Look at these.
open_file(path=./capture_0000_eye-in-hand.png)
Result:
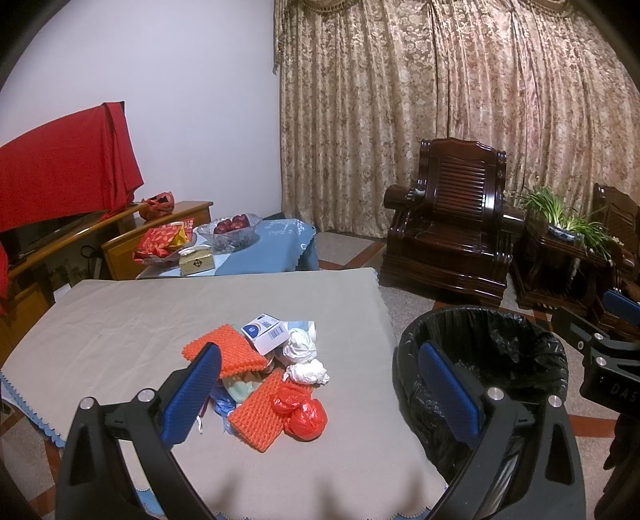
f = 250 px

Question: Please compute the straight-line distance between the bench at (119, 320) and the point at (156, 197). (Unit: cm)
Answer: 112.2 cm

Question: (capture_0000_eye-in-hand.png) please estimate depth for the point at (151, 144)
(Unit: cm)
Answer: 131.3 cm

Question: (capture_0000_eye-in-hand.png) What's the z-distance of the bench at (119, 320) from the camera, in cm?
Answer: 50.4 cm

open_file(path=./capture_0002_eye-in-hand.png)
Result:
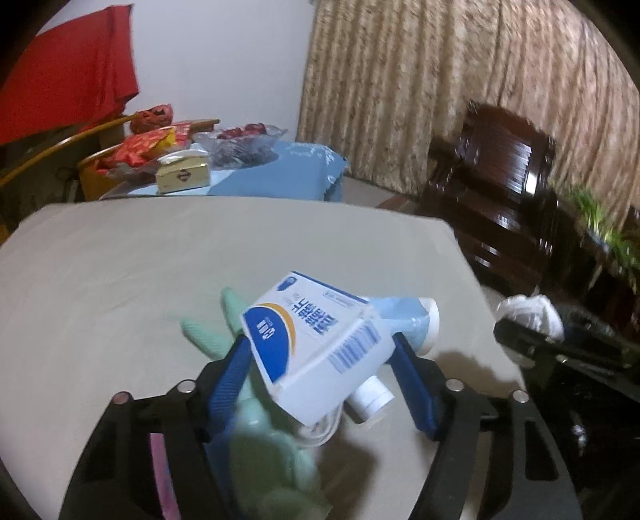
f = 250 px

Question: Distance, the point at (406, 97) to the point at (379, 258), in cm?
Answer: 194.1 cm

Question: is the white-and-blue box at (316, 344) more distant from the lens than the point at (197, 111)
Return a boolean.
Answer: False

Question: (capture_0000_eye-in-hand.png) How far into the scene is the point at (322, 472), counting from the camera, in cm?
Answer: 23.2 cm

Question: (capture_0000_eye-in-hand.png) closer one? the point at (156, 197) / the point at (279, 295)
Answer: The point at (279, 295)

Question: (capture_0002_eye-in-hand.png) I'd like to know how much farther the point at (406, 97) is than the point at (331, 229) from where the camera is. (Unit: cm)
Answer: 116.5 cm

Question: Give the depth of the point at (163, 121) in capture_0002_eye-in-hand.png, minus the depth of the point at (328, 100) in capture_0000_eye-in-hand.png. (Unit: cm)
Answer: -107.8 cm

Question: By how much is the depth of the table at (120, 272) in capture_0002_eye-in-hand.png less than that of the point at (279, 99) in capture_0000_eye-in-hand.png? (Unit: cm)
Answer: 200.0 cm

